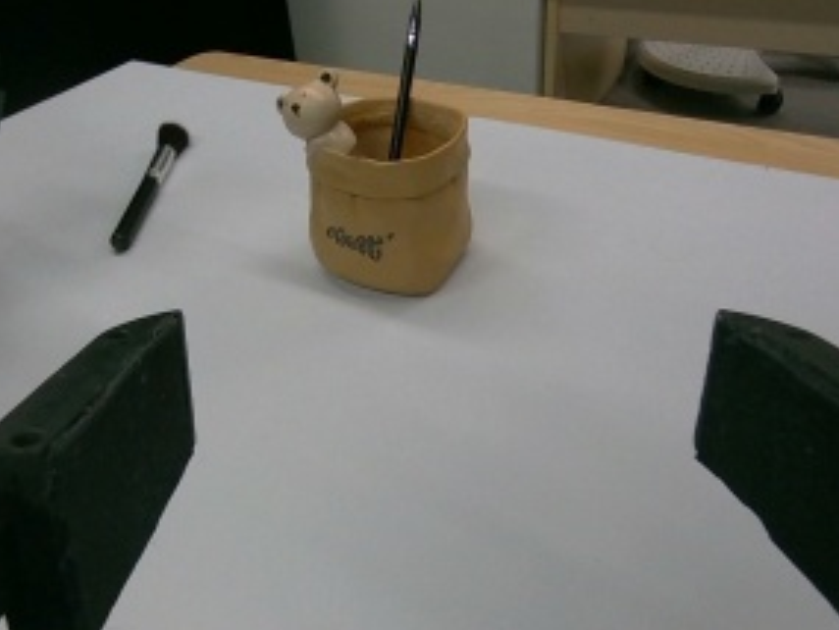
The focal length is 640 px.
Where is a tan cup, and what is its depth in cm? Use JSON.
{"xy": [390, 207], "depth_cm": 28.9}
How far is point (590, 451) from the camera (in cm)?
24.2
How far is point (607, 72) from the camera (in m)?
1.869
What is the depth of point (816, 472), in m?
0.077
